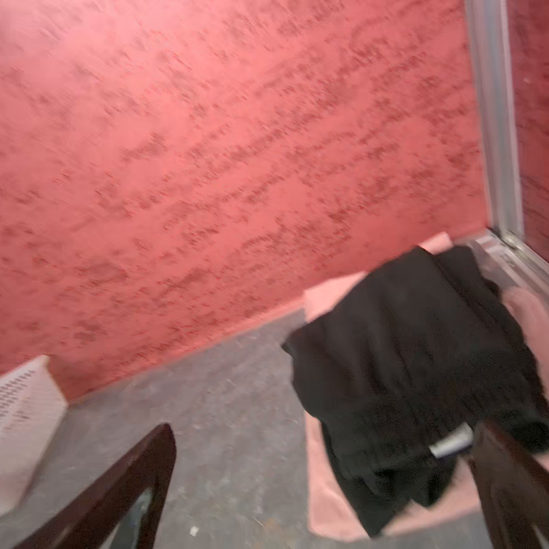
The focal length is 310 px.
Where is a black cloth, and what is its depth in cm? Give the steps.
Location: (417, 359)
Edges: (322, 427), (521, 328)
Apparent size = √((521 − 322)² + (427 − 328)²) = 222 px
True size ≈ 18.8 cm
Distance = focal length × true size / apparent size = 310 × 18.8 / 222 = 26.3 cm
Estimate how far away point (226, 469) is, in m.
0.381
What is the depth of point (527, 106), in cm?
37.7
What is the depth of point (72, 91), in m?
0.385
